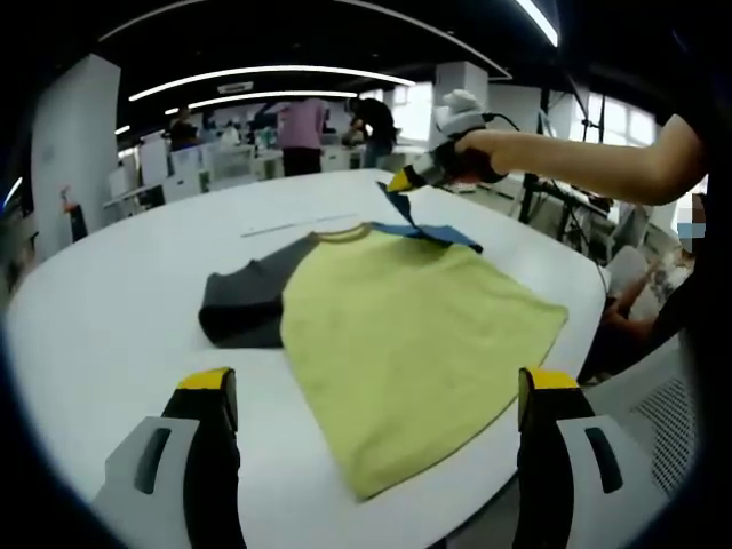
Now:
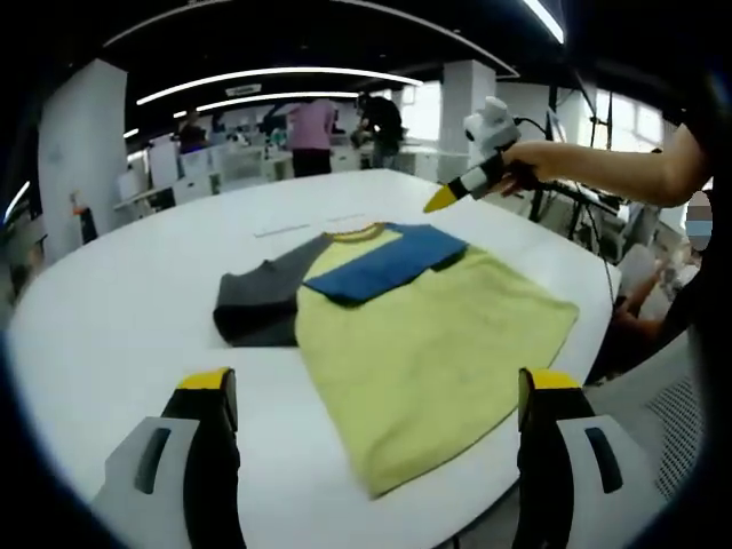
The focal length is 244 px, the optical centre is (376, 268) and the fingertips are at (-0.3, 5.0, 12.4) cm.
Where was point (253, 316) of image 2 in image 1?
[239, 317]
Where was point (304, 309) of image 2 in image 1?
[290, 310]
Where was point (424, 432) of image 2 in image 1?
[410, 436]
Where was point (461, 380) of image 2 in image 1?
[447, 383]
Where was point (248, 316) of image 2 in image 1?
[234, 317]
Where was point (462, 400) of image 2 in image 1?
[448, 404]
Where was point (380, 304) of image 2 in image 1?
[366, 305]
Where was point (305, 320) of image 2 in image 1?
[291, 321]
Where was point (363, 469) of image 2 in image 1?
[349, 472]
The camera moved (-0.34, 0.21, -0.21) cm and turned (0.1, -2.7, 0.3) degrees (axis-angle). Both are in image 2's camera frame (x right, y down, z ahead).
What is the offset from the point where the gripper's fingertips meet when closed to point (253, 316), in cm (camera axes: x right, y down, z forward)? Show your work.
Same point in image 1: (239, 317)
Lens distortion: too large to triangulate
Depth ≈ 25.8 cm
Right of the camera ≈ -14.5 cm
Down from the camera ≈ 5.7 cm
From the fingertips = (right, down, depth) − fingertips = (-14.5, 5.7, 25.8) − (-0.3, 5.0, 12.4) = (-14.2, 0.7, 13.4) cm
If I closed now, would that point be between the fingertips? no
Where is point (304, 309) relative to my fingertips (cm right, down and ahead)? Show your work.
Same point in image 1: (290, 310)
Lens distortion: small
Without the rotation = (290, 310) rotated by (-0.1, 2.7, -0.3) degrees = (303, 310)
Shift in x = 303 − 304 = -1 px, too small to triangulate
Depth ≈ 28.5 cm
Right of the camera ≈ -8.7 cm
Down from the camera ≈ 5.0 cm
From the fingertips = (right, down, depth) − fingertips = (-8.7, 5.0, 28.5) − (-0.3, 5.0, 12.4) = (-8.4, 0.0, 16.1) cm
If I closed now, would that point be between the fingertips? no
